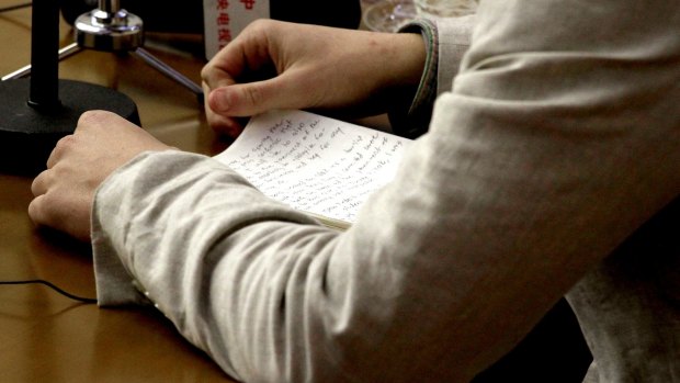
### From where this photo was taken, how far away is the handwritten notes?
Its depth is about 1124 mm.

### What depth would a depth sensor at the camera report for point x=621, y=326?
Roughly 1014 mm from the viewpoint.

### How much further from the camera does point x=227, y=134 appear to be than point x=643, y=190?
Looks like 329 mm.

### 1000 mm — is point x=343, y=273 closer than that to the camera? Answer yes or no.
yes

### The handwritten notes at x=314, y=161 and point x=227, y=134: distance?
Roughly 102 mm in a straight line.

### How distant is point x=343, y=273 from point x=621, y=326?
I'd say 232 mm.

